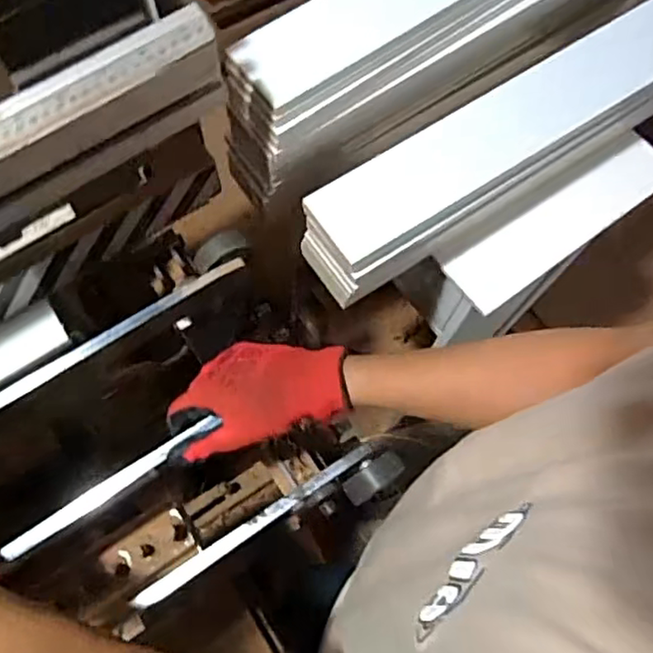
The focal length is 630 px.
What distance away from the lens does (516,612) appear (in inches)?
8.17

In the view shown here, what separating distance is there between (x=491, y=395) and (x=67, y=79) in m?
0.383

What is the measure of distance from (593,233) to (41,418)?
69.5cm

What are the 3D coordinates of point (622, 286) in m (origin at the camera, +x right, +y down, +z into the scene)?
(0.697, -0.097, 1.553)

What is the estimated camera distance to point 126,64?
415mm

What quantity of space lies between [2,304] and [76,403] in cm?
29.5

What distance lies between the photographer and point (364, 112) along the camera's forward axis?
0.606 m

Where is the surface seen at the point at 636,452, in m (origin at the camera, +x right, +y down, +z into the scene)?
(0.112, 0.046, 0.241)

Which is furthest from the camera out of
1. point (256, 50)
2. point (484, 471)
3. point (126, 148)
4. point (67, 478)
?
point (67, 478)

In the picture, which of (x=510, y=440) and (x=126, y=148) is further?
(x=126, y=148)

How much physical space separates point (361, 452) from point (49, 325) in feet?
1.019

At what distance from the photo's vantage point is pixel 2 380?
1.822 feet

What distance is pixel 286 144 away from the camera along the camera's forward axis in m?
0.564

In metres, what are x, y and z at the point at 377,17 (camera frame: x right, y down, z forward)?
(0.048, -0.297, 0.602)

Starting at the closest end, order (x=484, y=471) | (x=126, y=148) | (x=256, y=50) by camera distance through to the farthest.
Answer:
1. (x=484, y=471)
2. (x=126, y=148)
3. (x=256, y=50)

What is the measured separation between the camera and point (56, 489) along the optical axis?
0.775 metres

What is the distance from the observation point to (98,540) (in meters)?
0.659

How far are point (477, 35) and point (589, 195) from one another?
0.231 m

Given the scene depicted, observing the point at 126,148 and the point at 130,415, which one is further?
the point at 130,415

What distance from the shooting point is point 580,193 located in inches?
28.96

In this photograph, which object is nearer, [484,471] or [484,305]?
[484,471]

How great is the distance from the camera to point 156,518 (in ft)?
2.167

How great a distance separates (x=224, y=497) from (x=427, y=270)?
18.22 inches
